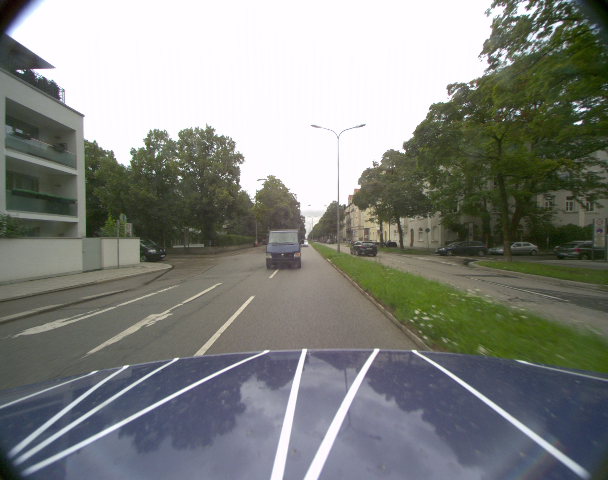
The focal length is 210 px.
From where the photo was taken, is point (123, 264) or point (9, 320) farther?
point (123, 264)

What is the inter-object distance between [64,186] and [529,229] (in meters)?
43.6

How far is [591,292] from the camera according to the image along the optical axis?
7.16 metres

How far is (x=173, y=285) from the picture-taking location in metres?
8.86

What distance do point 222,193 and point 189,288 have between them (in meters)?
14.3

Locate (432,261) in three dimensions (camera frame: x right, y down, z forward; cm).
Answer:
(995, 149, 1672)

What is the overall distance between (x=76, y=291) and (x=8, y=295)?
4.84 feet

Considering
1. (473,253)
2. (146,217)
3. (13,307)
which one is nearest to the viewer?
(13,307)

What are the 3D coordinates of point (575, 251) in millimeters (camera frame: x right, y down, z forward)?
(21268, 691, 16764)

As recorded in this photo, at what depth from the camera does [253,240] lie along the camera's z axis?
42456mm

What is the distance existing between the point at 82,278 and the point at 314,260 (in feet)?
43.7

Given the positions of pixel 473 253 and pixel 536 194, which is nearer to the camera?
pixel 473 253

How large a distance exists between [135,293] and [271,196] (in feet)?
88.3

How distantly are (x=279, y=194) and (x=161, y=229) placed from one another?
16.8 m

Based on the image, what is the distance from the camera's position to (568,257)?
55.8 feet

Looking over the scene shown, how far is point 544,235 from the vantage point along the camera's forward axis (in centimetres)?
2523

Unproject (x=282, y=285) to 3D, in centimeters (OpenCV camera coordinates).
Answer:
(-84, 159, 785)

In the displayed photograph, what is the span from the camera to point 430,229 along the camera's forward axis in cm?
3350

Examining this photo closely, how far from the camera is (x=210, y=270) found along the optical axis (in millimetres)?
12767

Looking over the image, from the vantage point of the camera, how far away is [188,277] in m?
10.6

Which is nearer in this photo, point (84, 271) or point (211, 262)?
point (84, 271)

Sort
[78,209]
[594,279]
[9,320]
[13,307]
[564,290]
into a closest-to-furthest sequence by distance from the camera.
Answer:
[9,320] → [13,307] → [564,290] → [594,279] → [78,209]

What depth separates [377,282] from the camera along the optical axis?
20.6ft
